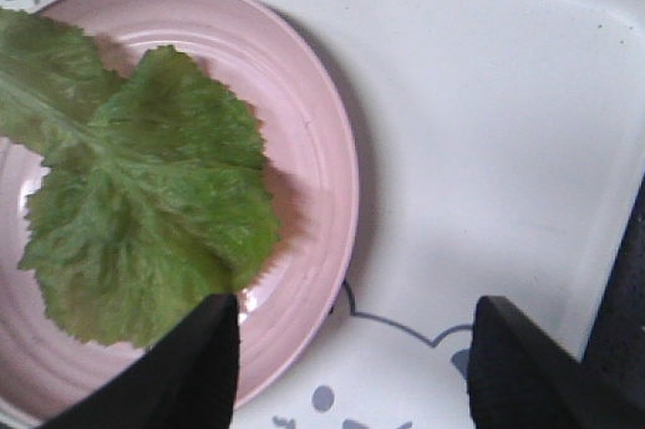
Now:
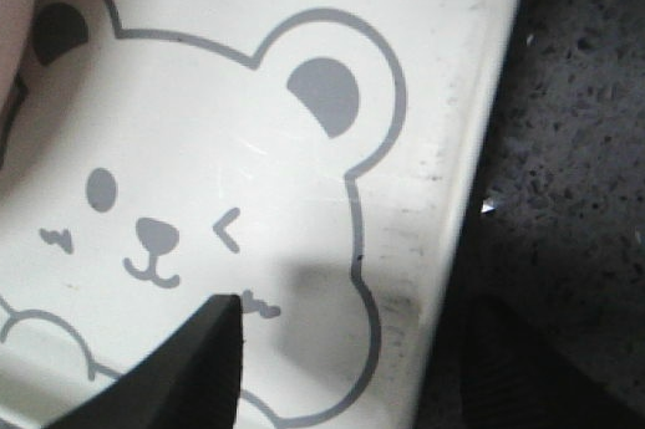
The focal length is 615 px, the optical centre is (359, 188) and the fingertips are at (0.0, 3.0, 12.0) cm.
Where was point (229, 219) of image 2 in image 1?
[405, 427]
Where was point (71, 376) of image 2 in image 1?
out of view
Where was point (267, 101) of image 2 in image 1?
[437, 366]
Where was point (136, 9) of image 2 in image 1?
[367, 300]
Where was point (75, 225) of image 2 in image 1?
[300, 417]
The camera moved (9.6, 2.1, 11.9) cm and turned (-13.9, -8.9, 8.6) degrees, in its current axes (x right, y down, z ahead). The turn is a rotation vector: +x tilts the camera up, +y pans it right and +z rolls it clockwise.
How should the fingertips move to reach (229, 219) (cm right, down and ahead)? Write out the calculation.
In image 1: (405, 427)
Lens distortion: small
Corrected for the turn = (405, 427) rotated by (13.9, 8.9, -8.6) degrees = (521, 255)
Shift in x = 521 - 229 = 292 px
Pixels from centre = 521 - 359 = 162 px
Depth = (focal length · move right - pixels from centre · move ahead) / shift = (615 · 9.6 - 162 · 11.9) / 292 = (5904 - 1927.8) / 292 = 3976.2 / 292 = 13.6 cm
Right of the camera = (x - centre x) · depth / focal length = (229 - 359) · 13.6 / 615 = -2.9 cm
Down from the camera = (y - centre y) · depth / focal length = (219 - 188) · 13.6 / 615 = 0.7 cm
From the fingertips = (right, down, depth) - fingertips = (-2.9, 0.7, 13.6) - (0.0, 3.0, 12.0) = (-2.9, -2.3, 1.6) cm
Is that point where the fingertips would close? no
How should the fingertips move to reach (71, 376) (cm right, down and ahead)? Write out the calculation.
In image 1: out of view, so can't triangulate
Depth ≈ 15.7 cm
Right of the camera = (x - centre x) · depth / focal length = (71 - 359) · 15.7 / 615 = -7.4 cm
Down from the camera = (y - centre y) · depth / focal length = (376 - 188) · 15.7 / 615 = 4.8 cm
From the fingertips = (right, down, depth) - fingertips = (-7.4, 4.8, 15.7) - (0.0, 3.0, 12.0) = (-7.4, 1.8, 3.7) cm
Is that point where the fingertips would close? no
